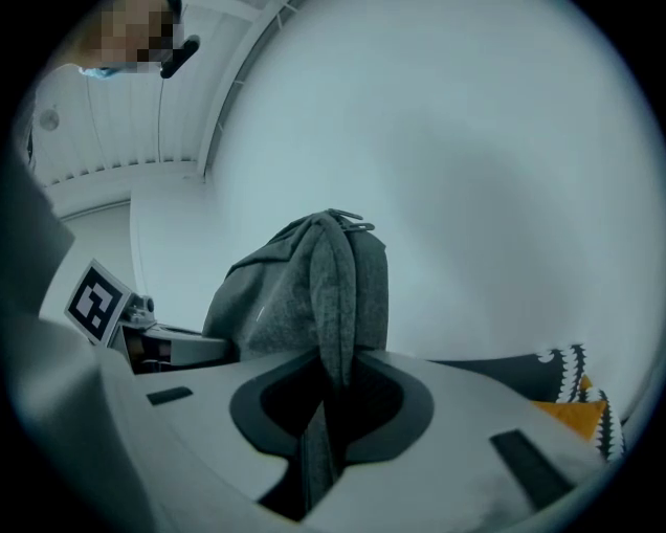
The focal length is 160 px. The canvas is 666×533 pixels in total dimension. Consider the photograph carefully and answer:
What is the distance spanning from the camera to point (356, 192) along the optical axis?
45.0 cm

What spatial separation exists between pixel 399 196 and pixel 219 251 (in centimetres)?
194.9

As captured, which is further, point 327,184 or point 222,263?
point 222,263

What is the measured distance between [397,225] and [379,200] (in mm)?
88

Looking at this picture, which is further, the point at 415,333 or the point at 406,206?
the point at 415,333

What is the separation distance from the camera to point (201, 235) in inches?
59.26

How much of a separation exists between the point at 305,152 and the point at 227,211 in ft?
3.60

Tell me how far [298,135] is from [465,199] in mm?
648

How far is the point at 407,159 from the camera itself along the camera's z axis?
0.33m

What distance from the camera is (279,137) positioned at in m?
0.62

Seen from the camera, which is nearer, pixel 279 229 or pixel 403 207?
pixel 403 207

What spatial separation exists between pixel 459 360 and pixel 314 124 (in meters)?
0.93

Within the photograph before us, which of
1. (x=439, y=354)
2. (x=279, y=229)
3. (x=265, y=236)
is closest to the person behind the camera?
(x=439, y=354)

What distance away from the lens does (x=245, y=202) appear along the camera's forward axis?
969mm

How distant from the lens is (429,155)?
0.29 meters

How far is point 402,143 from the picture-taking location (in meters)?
0.33

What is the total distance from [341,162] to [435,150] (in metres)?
0.28

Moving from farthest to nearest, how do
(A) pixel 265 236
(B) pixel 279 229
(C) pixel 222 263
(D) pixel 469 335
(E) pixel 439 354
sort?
(C) pixel 222 263
(A) pixel 265 236
(B) pixel 279 229
(E) pixel 439 354
(D) pixel 469 335

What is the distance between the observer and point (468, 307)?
31.3 cm

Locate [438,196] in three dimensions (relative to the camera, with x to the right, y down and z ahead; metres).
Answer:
(0.246, -0.165, 0.311)

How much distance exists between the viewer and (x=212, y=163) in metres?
1.49

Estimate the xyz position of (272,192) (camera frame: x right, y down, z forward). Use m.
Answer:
(-0.306, -0.378, 0.732)

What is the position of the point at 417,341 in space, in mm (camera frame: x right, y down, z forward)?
(256, 231, 421)
